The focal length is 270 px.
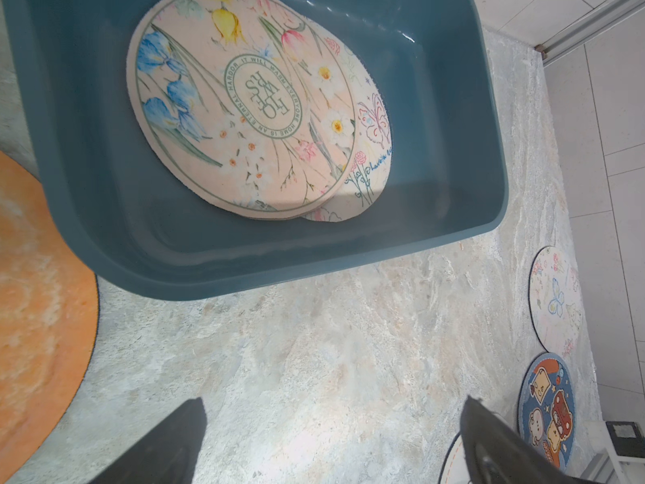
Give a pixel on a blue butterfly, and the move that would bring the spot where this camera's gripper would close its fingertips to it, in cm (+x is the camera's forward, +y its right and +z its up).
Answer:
(553, 301), offset (33.2, 38.0, -4.0)

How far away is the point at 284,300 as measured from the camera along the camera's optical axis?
22.3 cm

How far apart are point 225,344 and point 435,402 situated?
23.4cm

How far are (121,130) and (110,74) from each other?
3.5 cm

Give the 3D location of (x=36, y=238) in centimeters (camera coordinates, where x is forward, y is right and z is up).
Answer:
(16.1, -16.0, 0.2)

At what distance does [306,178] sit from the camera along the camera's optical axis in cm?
22.7

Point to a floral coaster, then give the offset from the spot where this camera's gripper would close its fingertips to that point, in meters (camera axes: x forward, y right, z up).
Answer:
[250,109], offset (0.117, -0.059, 0.146)

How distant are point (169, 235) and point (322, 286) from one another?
123mm

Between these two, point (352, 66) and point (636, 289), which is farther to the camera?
point (636, 289)

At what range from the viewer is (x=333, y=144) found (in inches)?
9.55

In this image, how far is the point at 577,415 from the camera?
1.412ft

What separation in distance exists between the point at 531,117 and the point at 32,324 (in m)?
0.652

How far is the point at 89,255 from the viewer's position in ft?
0.387

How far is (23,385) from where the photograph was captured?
14.9 cm

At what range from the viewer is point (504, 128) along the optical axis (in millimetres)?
408

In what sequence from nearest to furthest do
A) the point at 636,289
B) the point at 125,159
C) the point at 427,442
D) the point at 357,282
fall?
the point at 125,159 → the point at 357,282 → the point at 427,442 → the point at 636,289

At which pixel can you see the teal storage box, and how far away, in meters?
(495, 125), 0.265 meters

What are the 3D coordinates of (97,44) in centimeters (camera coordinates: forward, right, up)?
(18.6, -14.5, 12.0)

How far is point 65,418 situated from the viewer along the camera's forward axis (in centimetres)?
15.9

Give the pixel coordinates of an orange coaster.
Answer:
(7, 294)

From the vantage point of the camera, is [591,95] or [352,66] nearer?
[352,66]
